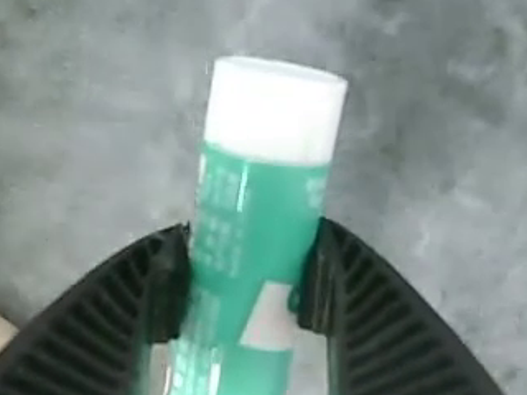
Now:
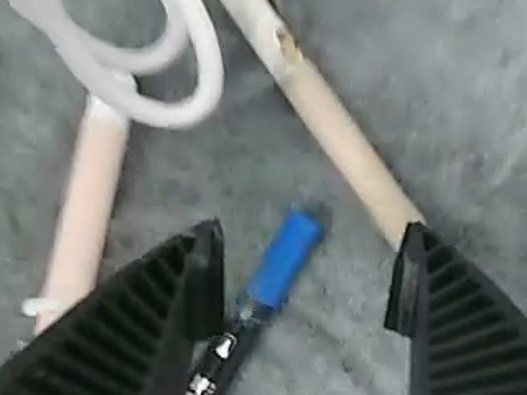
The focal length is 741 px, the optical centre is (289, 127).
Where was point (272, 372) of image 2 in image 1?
out of view
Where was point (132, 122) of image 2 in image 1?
out of view
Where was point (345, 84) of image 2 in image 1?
hidden
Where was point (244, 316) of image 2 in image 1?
out of view
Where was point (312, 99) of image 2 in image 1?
hidden
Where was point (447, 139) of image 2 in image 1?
hidden
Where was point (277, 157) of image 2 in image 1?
out of view
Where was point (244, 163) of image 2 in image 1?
out of view
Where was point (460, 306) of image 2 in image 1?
on the gripper
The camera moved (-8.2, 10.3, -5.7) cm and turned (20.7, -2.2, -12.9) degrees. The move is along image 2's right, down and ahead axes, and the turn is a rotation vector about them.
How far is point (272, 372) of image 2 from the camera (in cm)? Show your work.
In image 1: out of view, so can't triangulate
Depth by eye ≈ 19.8 cm
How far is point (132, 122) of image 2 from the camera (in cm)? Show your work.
In image 1: out of view, so can't triangulate
Depth by eye ≈ 21.2 cm
